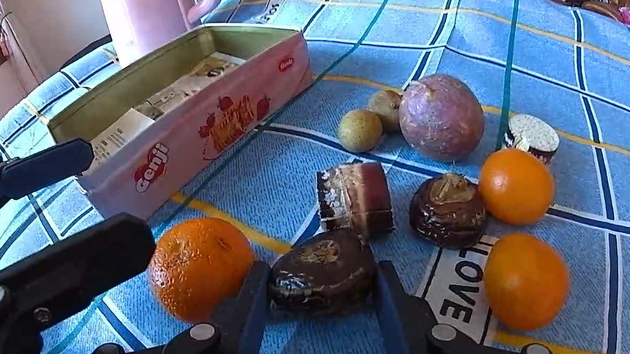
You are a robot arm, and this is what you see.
If the dark brown fruit near <329, 273> were stacked directly on top of the large orange near <514, 182>, which way would the dark brown fruit near <329, 273> have to shift sideways in the image: right or left?
right
Suppose the large orange near <514, 182> leans over sideways onto the dark brown fruit near <329, 273>. Which side of the large orange near <514, 182> should be propped, left or right, camera's view?
left
